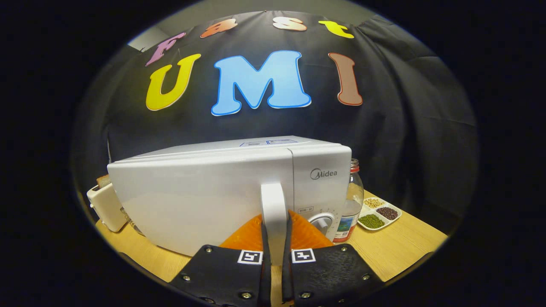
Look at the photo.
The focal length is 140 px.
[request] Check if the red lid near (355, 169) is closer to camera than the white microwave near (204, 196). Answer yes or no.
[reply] No.
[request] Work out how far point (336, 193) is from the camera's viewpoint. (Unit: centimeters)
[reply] 15.0 cm.
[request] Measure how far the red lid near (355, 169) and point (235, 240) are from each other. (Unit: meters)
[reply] 0.189 m.
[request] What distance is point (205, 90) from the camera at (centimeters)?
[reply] 40.2 cm.
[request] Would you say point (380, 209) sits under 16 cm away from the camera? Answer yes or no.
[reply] No.
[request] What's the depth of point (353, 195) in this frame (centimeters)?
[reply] 18.6 cm.
